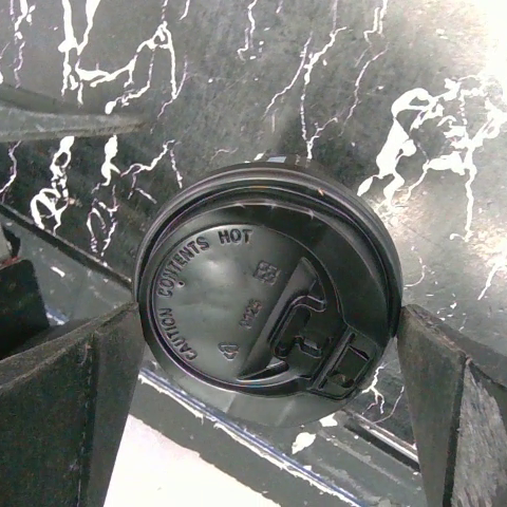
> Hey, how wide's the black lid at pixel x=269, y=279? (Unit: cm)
around 7.9 centimeters
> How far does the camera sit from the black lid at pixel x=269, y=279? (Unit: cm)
around 13.6 centimeters
